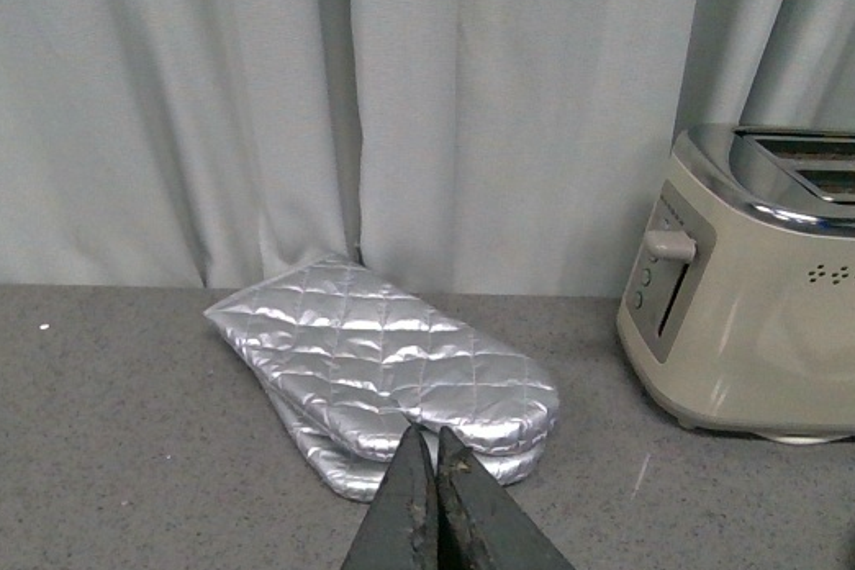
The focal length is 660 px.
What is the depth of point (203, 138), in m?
0.56
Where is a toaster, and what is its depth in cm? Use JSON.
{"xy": [747, 320], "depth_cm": 42.2}
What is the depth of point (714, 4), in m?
0.50
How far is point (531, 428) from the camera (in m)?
0.43
